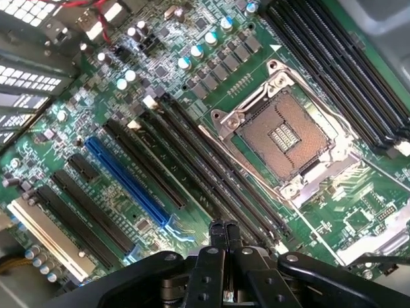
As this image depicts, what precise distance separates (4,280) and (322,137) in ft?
0.900

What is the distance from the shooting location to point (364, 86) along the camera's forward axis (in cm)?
19.1

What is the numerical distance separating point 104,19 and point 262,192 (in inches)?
6.89

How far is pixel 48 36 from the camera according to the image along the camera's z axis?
0.575 feet

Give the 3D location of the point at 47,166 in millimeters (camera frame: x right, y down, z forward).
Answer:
(-132, 11, 216)

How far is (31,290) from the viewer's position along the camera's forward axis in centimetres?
21.3

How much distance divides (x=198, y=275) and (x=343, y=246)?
172 mm

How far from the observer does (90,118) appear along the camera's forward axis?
0.686 feet

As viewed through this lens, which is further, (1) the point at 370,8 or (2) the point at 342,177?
(2) the point at 342,177

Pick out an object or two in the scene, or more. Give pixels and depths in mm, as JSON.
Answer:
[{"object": "bare processor socket", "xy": [284, 136], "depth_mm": 202}]

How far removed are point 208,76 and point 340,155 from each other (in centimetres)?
11.6

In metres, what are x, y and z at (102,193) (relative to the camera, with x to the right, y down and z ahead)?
(-0.086, 0.033, 0.217)

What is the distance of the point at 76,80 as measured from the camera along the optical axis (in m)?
0.205

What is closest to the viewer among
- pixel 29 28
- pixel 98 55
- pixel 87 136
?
pixel 29 28

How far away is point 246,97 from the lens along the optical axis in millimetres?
198

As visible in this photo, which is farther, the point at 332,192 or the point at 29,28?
the point at 332,192

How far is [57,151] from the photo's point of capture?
21.4cm

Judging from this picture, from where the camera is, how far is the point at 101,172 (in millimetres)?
215
